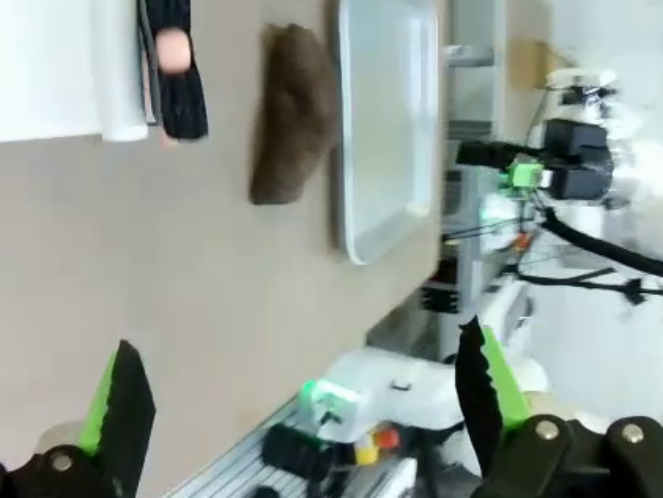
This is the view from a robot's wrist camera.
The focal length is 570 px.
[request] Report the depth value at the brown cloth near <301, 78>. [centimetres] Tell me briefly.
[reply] The distance between the lens and the brown cloth near <301, 78> is 54.9cm.
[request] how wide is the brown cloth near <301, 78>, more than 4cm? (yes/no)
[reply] yes
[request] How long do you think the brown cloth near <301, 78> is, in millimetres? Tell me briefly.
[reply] The length of the brown cloth near <301, 78> is about 174mm.
